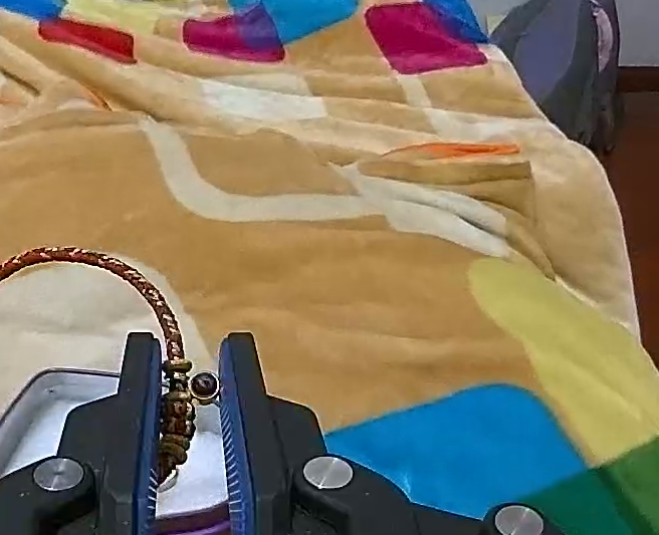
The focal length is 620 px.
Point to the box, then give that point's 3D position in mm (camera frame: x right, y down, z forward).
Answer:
(37,422), at (-106, 61, 209)

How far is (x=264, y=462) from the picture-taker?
0.281 feet

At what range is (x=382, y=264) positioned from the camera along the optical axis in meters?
0.311

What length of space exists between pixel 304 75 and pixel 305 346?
0.414 meters

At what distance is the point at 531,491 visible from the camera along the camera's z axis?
217mm

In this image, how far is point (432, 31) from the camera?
61.8cm

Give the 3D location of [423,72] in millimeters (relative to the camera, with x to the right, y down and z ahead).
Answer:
(99, -189, 596)

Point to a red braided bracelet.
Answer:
(37, 274)

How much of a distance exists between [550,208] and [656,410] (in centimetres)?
22.1

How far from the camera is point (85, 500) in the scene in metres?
0.074

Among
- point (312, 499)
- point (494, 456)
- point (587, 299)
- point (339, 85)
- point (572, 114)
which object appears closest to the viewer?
point (312, 499)

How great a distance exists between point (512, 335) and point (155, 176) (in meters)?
0.207

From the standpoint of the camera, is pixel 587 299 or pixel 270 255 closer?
pixel 270 255

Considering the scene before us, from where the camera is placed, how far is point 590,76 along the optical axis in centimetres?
120.8

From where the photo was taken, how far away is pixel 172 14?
70.3 cm

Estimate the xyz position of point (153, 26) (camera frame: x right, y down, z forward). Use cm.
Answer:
(-20.2, -28.6, 67.6)

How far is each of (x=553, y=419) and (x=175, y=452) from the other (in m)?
0.181

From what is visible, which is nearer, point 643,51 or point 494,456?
point 494,456

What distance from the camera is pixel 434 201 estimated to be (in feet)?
1.305
